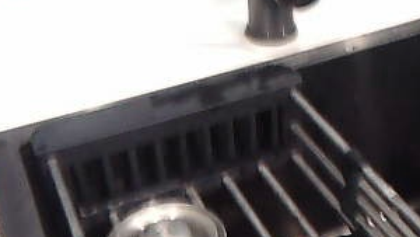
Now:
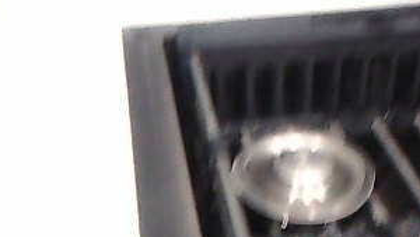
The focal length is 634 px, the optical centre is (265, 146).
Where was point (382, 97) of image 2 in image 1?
[227, 155]
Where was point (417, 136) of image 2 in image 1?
[263, 183]
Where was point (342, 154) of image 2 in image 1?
[197, 217]
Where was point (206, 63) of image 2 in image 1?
[63, 163]
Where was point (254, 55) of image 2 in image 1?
[105, 145]
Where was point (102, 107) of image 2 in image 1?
out of view
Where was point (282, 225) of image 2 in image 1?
out of view
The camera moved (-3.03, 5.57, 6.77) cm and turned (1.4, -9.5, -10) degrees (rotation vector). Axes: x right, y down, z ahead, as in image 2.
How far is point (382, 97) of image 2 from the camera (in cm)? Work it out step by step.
Match in image 1: (227, 155)
Lens distortion: small
Without the rotation = (227, 155) rotated by (-1.4, 9.5, 10) degrees = (330, 173)
Shift in y = 173 - 97 = 76 px
Pixels from centre = 173 - 146 = 27 px
Depth = (focal length * move down - pixels from centre * move ahead) / shift = (634 * 5.57 - 27 * 6.77) / 76 = (3531.38 - 182.79) / 76 = 3348.59 / 76 = 44.1 cm
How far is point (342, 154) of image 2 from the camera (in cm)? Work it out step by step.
Match in image 1: (197, 217)
Lens distortion: small
Without the rotation = (197, 217) rotated by (-1.4, 9.5, 10) degrees = (289, 229)
Shift in y = 229 - 154 = 75 px
Pixels from centre = 229 - 146 = 83 px
Depth = (focal length * move down - pixels from centre * move ahead) / shift = (634 * 5.57 - 83 * 6.77) / 75 = (3531.38 - 561.91) / 75 = 2969.47 / 75 = 39.6 cm
